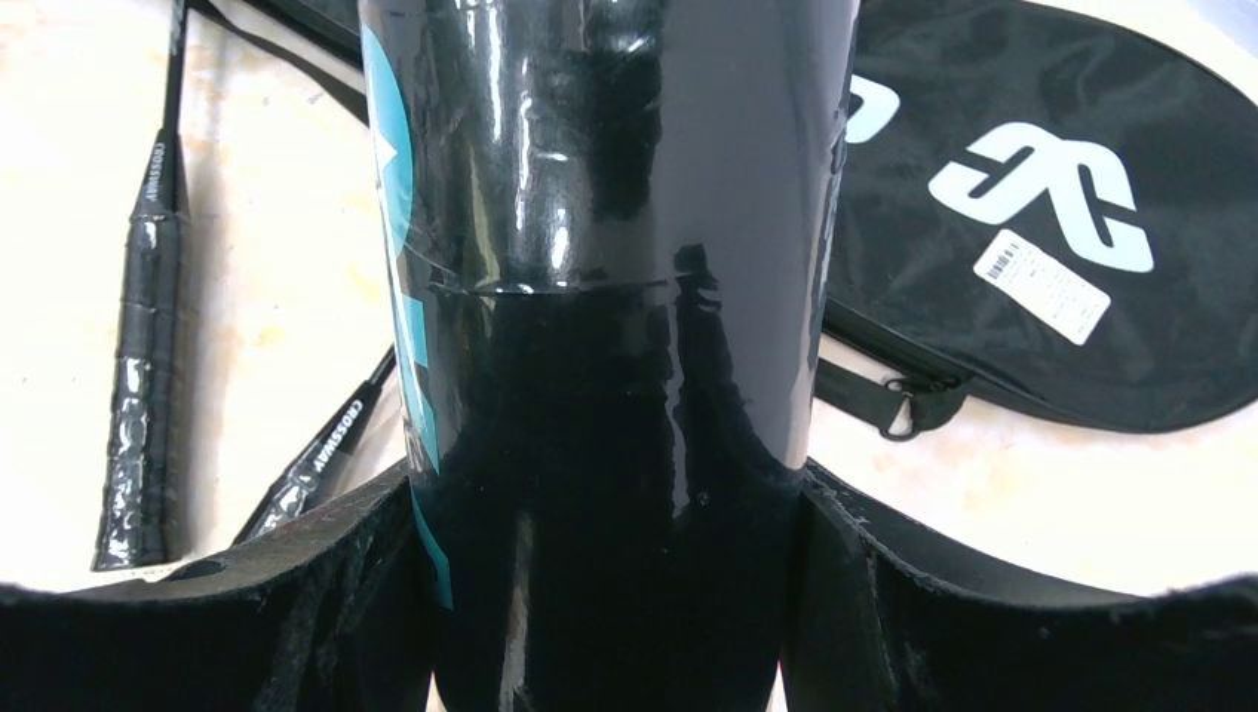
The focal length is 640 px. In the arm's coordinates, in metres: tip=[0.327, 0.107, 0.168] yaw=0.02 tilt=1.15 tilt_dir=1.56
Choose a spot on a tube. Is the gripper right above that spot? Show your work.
Tube: at (608, 132)
Spot straight below the gripper: (612, 448)
Gap right in the picture ≈ -0.006 m
Gap up in the picture ≈ 0.019 m
Picture right, in the arm's axes = (cos(yaw), sin(yaw)) = (cos(0.02), sin(0.02)) = (1.000, 0.020)
Picture up, in the arm's axes = (-sin(yaw), cos(yaw)) = (-0.020, 1.000)
Move = gap right * picture right + gap up * picture up = -0.006 * (1.000, 0.020) + 0.019 * (-0.020, 1.000) = (-0.006, 0.019) m
New position = tip + move = (0.327, 0.107) + (-0.006, 0.019) = (0.321, 0.126) m
Distance to move = sqrt((-0.006)^2 + 0.019^2) = 0.01992 m
Lined up (within 0.02 m)? 0.01992 < 0.02, so yes
